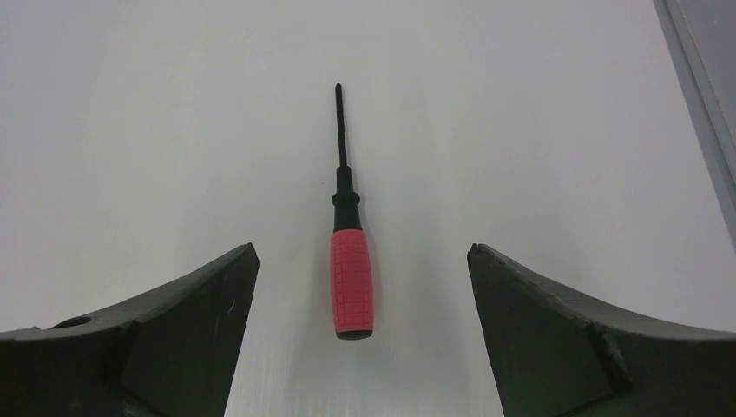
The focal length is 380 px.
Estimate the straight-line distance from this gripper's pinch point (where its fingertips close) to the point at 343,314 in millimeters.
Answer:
54

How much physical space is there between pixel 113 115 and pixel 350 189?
0.159 m

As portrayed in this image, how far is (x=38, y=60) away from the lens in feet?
0.804

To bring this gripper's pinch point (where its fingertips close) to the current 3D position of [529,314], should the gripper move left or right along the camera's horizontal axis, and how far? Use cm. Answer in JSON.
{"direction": "right", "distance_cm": 4.3}

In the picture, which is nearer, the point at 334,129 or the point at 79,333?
the point at 79,333

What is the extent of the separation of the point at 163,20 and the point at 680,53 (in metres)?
0.407

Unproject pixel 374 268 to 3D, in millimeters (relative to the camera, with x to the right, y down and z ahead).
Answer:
(5, 34, 220)

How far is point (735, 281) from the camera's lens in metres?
0.236

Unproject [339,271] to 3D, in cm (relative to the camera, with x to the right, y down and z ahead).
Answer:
(-1.4, 3.2, 19.8)

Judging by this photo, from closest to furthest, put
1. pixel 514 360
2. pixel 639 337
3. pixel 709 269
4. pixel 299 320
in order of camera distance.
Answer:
1. pixel 639 337
2. pixel 514 360
3. pixel 299 320
4. pixel 709 269

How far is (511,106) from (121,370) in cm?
26.8

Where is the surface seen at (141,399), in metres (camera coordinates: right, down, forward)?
(-0.045, 0.038, 0.074)

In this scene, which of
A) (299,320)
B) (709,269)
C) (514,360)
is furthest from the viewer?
(709,269)

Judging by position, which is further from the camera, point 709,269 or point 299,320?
point 709,269

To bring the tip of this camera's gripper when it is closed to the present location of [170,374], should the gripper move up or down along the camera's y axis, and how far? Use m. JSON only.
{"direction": "down", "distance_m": 0.021}

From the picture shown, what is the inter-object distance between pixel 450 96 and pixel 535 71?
72 millimetres

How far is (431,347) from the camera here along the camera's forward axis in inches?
8.19

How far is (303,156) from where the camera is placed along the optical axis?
239 millimetres

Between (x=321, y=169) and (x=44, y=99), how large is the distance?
0.182m

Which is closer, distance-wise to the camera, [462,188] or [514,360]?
[514,360]

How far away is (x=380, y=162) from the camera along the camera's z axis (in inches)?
9.55

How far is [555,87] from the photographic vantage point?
10.80 inches

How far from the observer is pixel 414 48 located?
27.5 cm

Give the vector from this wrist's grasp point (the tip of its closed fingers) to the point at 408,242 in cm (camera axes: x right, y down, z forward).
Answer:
(2.7, 0.3, 7.7)

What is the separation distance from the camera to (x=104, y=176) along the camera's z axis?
22.4cm

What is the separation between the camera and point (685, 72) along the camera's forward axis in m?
0.300

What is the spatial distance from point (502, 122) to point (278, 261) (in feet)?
0.582
